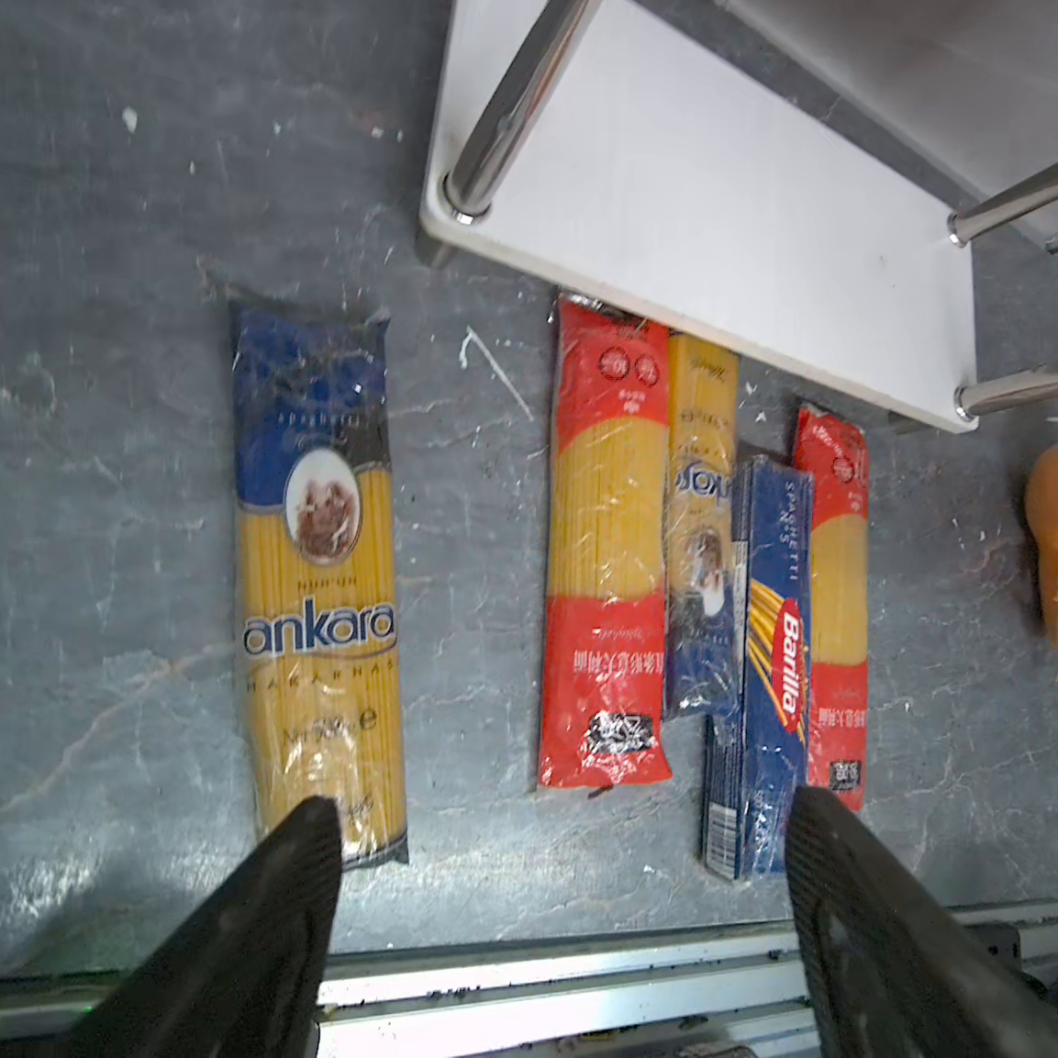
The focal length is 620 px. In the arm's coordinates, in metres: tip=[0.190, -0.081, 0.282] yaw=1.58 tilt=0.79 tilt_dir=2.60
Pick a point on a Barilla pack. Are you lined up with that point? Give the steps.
Barilla pack: at (755, 739)
Going straight down, the gripper lands at: (332, 682)
Error right in the image ~ 0.267 m
Error up in the image ~ -0.048 m
Image right, in the arm's axes = (cos(yaw), sin(yaw)) = (cos(1.58), sin(1.58)) = (-0.009, 1.000)
Image up, in the arm's axes = (-sin(yaw), cos(yaw)) = (-1.000, -0.009)
Move = error right * image right + error up * image up = 0.267 * (-0.009, 1.000) + (-0.048) * (-1.000, -0.009) = (0.046, 0.267) m
Target = tip + move = (0.190, -0.081) + (0.046, 0.267) = (0.236, 0.186) m
Length of the move = sqrt(0.046**2 + 0.267**2) = 0.271 m
Lined up (within 0.02 m)? 0.271 >= 0.02, so no
